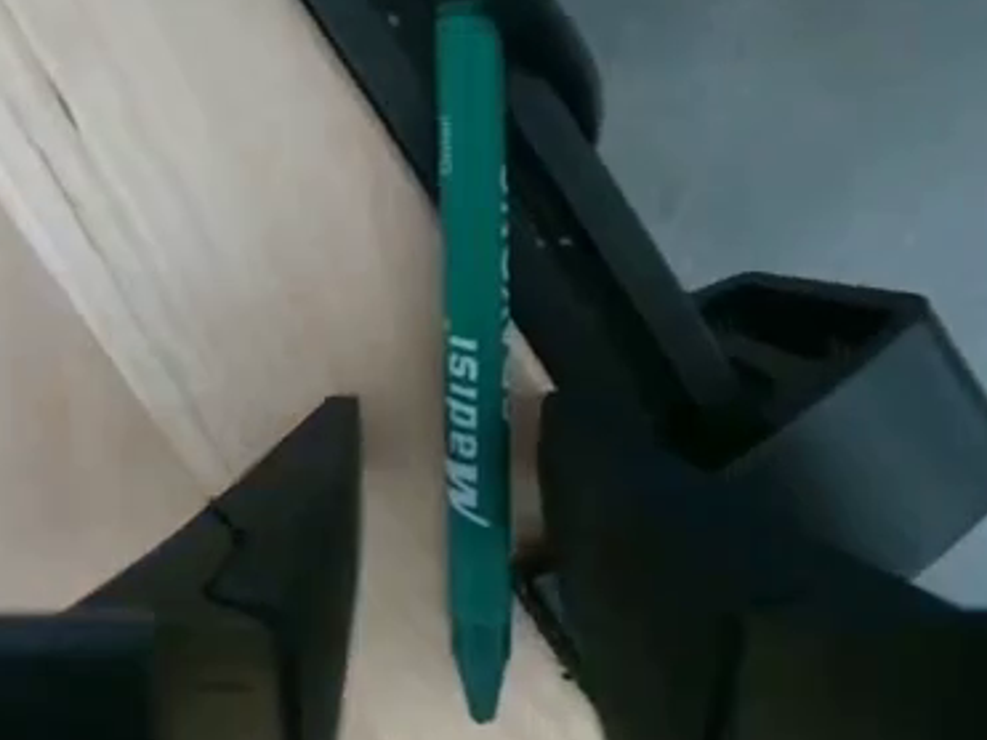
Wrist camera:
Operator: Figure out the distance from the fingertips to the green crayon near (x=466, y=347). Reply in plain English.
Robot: The gap from the gripper tips to the green crayon near (x=466, y=347) is around 27 millimetres.
